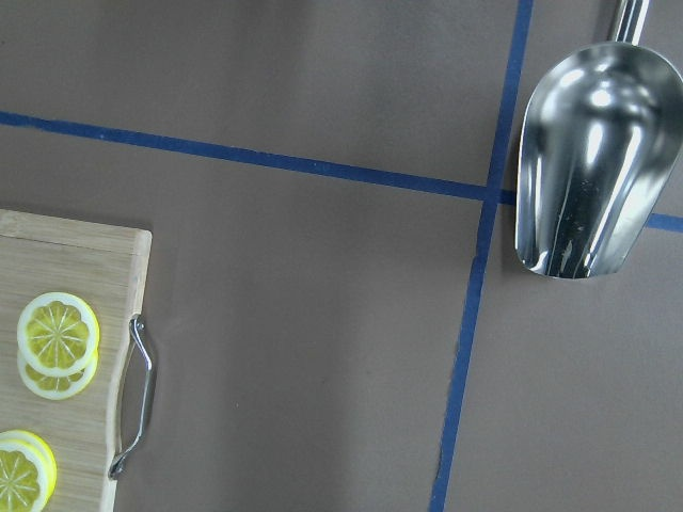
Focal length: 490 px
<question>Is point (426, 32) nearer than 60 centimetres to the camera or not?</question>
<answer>Yes.</answer>
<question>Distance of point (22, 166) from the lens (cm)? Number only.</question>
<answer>37.1</answer>
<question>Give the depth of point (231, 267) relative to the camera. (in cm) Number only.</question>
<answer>35.8</answer>
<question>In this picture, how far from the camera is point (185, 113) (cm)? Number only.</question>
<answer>36.2</answer>
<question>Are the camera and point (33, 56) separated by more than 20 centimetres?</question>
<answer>Yes.</answer>
